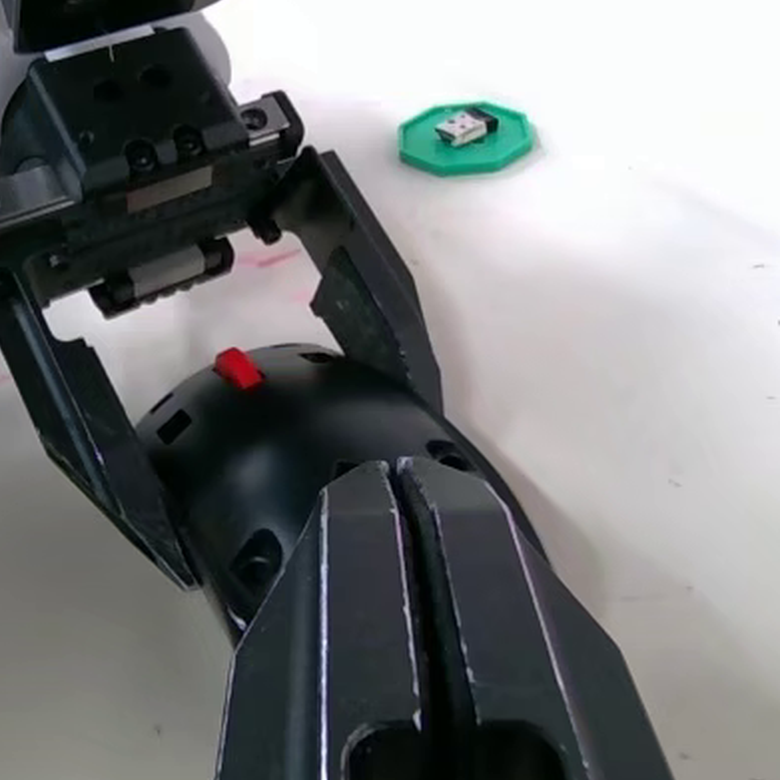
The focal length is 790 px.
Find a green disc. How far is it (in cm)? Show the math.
Position in the image: (421, 148)
Edge pixels: (399, 138), (533, 138)
Span in the image = 533 - 399 = 134 px
True span ~ 4.6 cm
Depth = focal length * true span / span in the image = 790 * 4.6 / 134 = 27.1 cm
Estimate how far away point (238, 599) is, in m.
0.143
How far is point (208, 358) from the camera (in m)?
0.209
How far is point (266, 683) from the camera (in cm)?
6.2
